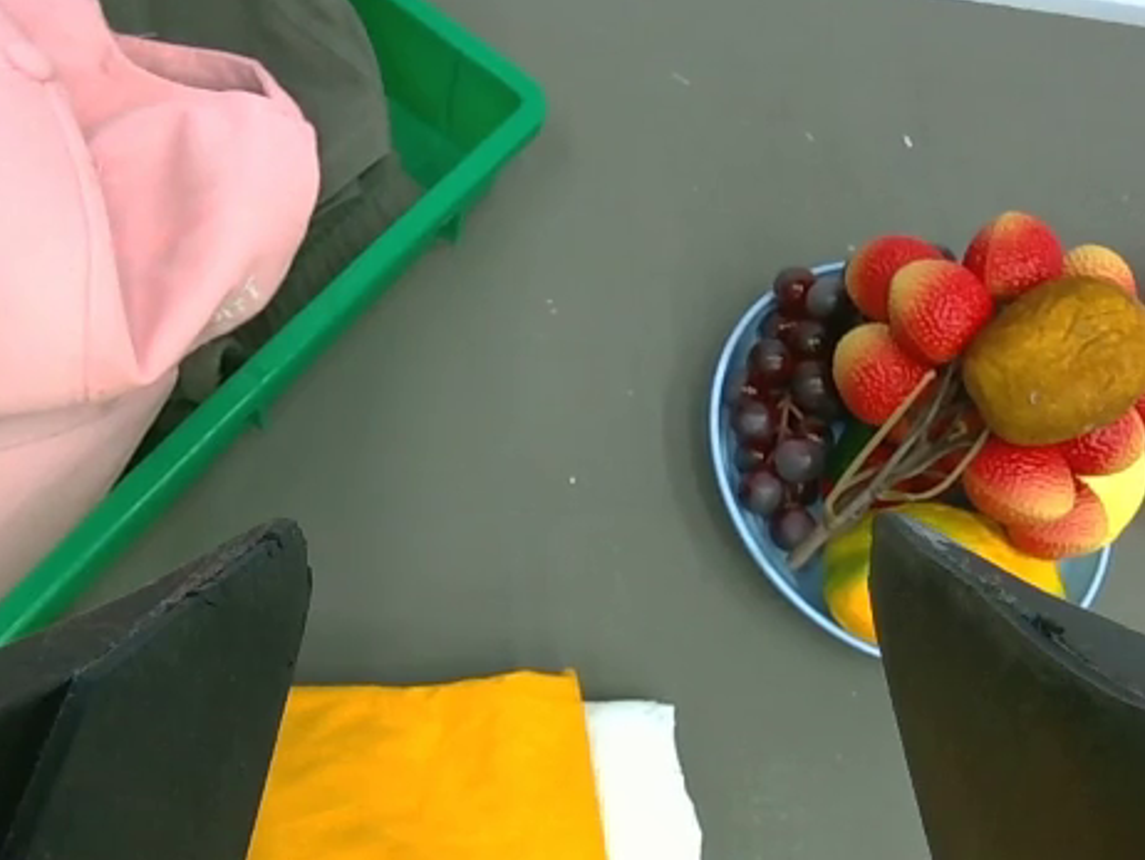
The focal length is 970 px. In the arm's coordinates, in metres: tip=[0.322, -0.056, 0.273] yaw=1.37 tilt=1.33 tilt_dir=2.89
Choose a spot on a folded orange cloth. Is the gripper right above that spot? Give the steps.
Folded orange cloth: pixel (427, 836)
Going straight down, the gripper lands at: (450, 735)
Error right in the picture ≈ -0.006 m
Error up in the picture ≈ -0.034 m
Picture right, in the arm's axes = (cos(yaw), sin(yaw)) = (cos(1.37), sin(1.37)) = (0.199, 0.980)
Picture up, in the arm's axes = (-sin(yaw), cos(yaw)) = (-0.980, 0.199)
Move = error right · picture right + error up · picture up = -0.006 · (0.199, 0.980) + (-0.034) · (-0.980, 0.199) = (0.032, -0.013) m
New position = tip + move = (0.322, -0.056) + (0.032, -0.013) = (0.354, -0.069) m
Distance to move = √(0.032² + (-0.013)²) = 0.035 m
Lined up (within 0.02 m)? 0.035 ≥ 0.02, so no
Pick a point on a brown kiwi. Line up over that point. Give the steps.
Brown kiwi: pixel (1059, 358)
Going straight down, the gripper lands at: (450, 735)
Error right in the picture ≈ 0.190 m
Error up in the picture ≈ 0.115 m
Picture right, in the arm's axes = (cos(yaw), sin(yaw)) = (cos(1.37), sin(1.37)) = (0.199, 0.980)
Picture up, in the arm's axes = (-sin(yaw), cos(yaw)) = (-0.980, 0.199)
Move = error right · picture right + error up · picture up = 0.190 · (0.199, 0.980) + 0.115 · (-0.980, 0.199) = (-0.075, 0.209) m
New position = tip + move = (0.322, -0.056) + (-0.075, 0.209) = (0.247, 0.153) m
Distance to move = √((-0.075)² + 0.209²) = 0.222 m
Lined up before moving (within 0.02 m)? 0.222 ≥ 0.02, so no
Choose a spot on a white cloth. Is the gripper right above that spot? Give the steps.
White cloth: pixel (645, 811)
Going straight down, the gripper lands at: (450, 735)
Error right in the picture ≈ 0.072 m
Error up in the picture ≈ -0.023 m
Picture right, in the arm's axes = (cos(yaw), sin(yaw)) = (cos(1.37), sin(1.37)) = (0.199, 0.980)
Picture up, in the arm's axes = (-sin(yaw), cos(yaw)) = (-0.980, 0.199)
Move = error right · picture right + error up · picture up = 0.072 · (0.199, 0.980) + (-0.023) · (-0.980, 0.199) = (0.037, 0.066) m
New position = tip + move = (0.322, -0.056) + (0.037, 0.066) = (0.359, 0.010) m
Distance to move = √(0.037² + 0.066²) = 0.076 m
Lined up (within 0.02 m)? 0.076 ≥ 0.02, so no
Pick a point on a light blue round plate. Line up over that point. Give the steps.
Light blue round plate: pixel (762, 551)
Going straight down, the gripper lands at: (450, 735)
Error right in the picture ≈ 0.127 m
Error up in the picture ≈ 0.080 m
Picture right, in the arm's axes = (cos(yaw), sin(yaw)) = (cos(1.37), sin(1.37)) = (0.199, 0.980)
Picture up, in the arm's axes = (-sin(yaw), cos(yaw)) = (-0.980, 0.199)
Move = error right · picture right + error up · picture up = 0.127 · (0.199, 0.980) + 0.080 · (-0.980, 0.199) = (-0.053, 0.140) m
New position = tip + move = (0.322, -0.056) + (-0.053, 0.140) = (0.269, 0.084) m
Distance to move = √((-0.053)² + 0.140²) = 0.150 m
Lined up before moving (within 0.02 m)? 0.150 ≥ 0.02, so no
